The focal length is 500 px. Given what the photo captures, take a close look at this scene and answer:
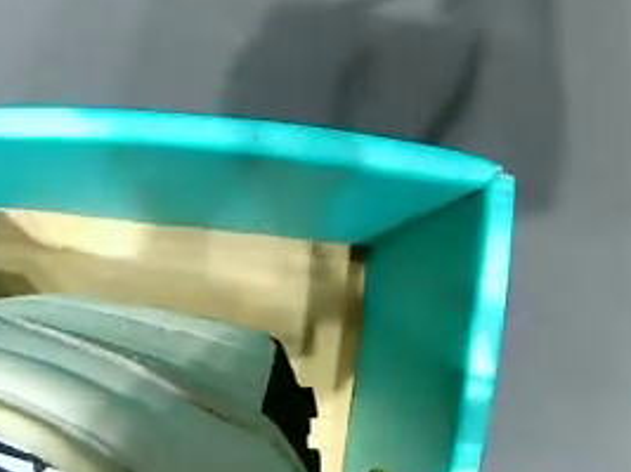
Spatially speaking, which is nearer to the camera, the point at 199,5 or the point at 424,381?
the point at 424,381

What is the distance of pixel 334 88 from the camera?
0.26 meters

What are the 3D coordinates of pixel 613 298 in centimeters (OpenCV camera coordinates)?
(18.7, 3.5, 27.3)

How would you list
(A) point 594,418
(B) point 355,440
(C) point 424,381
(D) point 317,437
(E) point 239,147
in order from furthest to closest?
(A) point 594,418, (D) point 317,437, (B) point 355,440, (C) point 424,381, (E) point 239,147

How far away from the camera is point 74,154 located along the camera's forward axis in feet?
0.41

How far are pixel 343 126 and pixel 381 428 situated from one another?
0.15 meters

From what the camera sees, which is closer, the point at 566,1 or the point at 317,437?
the point at 317,437

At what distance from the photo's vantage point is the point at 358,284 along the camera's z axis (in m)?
0.25

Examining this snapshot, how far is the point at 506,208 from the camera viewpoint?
0.392 ft

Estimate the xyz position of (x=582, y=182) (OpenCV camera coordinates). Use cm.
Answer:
(16.2, -3.6, 27.5)

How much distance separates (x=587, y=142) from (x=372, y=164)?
0.747ft

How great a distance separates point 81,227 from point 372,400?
0.544 ft

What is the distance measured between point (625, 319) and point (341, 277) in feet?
0.62

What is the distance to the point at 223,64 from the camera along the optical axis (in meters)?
0.26

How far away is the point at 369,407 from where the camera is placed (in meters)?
0.21

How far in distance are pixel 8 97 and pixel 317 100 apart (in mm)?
180

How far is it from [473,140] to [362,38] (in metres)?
0.08

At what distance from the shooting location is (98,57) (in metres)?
0.25

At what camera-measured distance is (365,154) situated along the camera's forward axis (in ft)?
0.38

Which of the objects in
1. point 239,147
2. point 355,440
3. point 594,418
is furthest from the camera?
point 594,418

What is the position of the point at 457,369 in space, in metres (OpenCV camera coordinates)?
(0.037, 0.034, 0.123)

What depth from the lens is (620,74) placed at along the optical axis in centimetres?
28.5

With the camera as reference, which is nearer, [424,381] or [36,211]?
[424,381]
